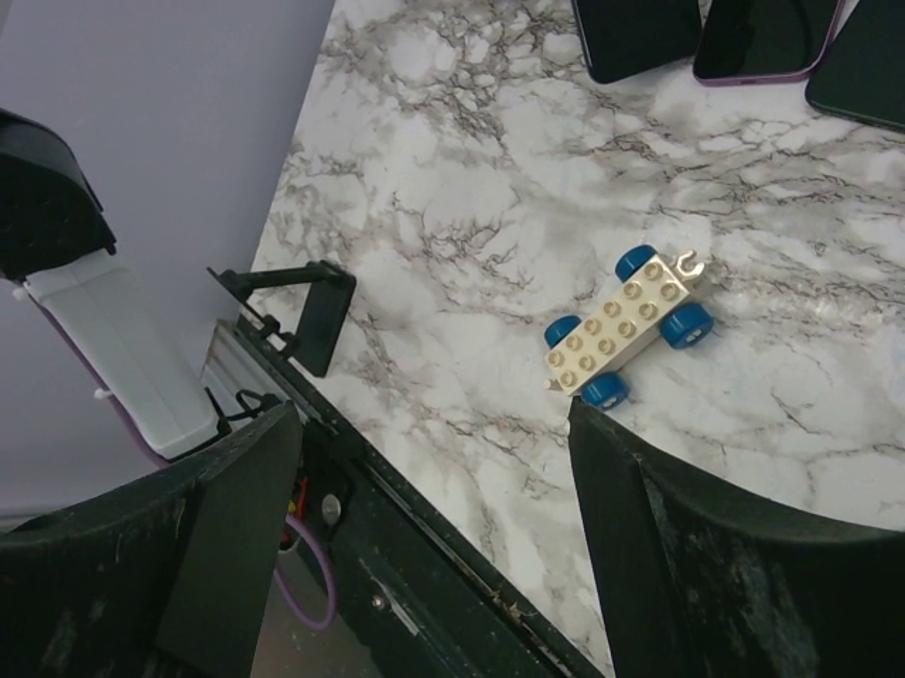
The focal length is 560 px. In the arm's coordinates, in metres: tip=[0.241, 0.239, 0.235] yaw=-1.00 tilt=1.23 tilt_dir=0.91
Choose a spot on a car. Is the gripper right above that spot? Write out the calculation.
Car: at (629, 322)
Going straight down, the gripper lands at: (722, 439)
Offset right in the picture ≈ -0.032 m
Offset up in the picture ≈ 0.066 m
Picture right, in the arm's axes = (cos(yaw), sin(yaw)) = (cos(-1.00), sin(-1.00)) = (0.540, -0.841)
Picture up, in the arm's axes = (-sin(yaw), cos(yaw)) = (0.841, 0.540)
Move = offset right × picture right + offset up × picture up = -0.032 × (0.540, -0.841) + 0.066 × (0.841, 0.540) = (0.038, 0.063) m
Goal = tip + move = (0.241, 0.239) + (0.038, 0.063) = (0.279, 0.302) m
Distance to move = √(0.038² + 0.063²) = 0.074 m
Lined up (within 0.02 m)? 0.074 ≥ 0.02, so no
